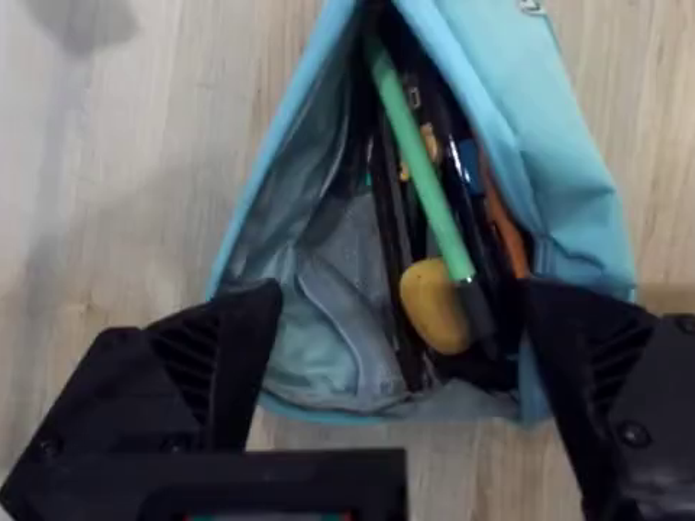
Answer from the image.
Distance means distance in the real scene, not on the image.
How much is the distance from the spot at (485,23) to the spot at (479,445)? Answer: Approx. 7.2 inches
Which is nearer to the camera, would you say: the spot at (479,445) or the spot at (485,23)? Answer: The spot at (485,23)
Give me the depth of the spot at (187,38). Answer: Approx. 10.9 inches
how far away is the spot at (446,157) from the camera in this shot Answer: Approx. 8.3 inches
